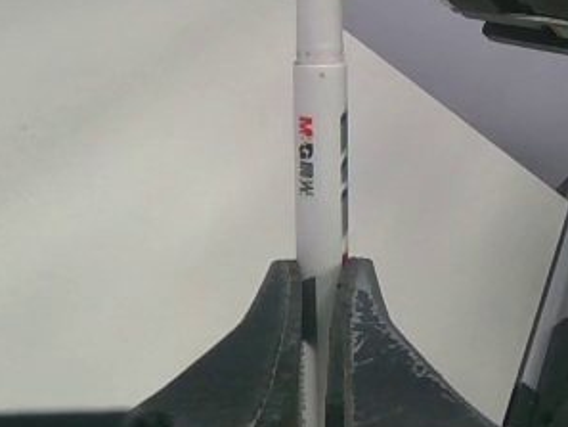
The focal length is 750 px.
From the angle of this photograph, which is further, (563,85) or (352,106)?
(563,85)

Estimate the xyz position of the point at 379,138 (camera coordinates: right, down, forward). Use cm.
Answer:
(6.9, -5.4, 53.3)

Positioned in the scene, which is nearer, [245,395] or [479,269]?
[245,395]

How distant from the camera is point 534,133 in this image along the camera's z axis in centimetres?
63.3

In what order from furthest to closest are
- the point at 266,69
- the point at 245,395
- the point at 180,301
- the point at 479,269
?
1. the point at 266,69
2. the point at 479,269
3. the point at 180,301
4. the point at 245,395

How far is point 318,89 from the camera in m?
0.130

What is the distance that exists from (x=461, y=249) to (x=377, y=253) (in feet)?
0.236

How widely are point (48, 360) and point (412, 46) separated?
17.05 inches

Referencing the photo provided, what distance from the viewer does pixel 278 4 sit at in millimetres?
588

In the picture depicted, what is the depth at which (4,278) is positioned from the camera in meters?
0.341

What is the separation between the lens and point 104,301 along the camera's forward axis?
0.355 m

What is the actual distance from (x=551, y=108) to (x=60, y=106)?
0.404m

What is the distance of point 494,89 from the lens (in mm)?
628

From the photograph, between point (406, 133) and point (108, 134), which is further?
point (406, 133)

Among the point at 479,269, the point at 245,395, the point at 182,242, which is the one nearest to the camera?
the point at 245,395

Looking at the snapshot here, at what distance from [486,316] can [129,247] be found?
22.3 cm

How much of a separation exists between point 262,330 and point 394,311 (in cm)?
33.1

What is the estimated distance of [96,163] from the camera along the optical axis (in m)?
0.404

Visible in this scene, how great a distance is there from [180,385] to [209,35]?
1.497ft

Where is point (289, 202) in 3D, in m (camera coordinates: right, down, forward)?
(0.004, -0.007, 0.450)

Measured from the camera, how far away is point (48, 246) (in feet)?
1.184

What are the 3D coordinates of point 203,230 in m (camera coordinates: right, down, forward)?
(-0.042, 0.008, 0.407)

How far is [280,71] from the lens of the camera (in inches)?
20.88
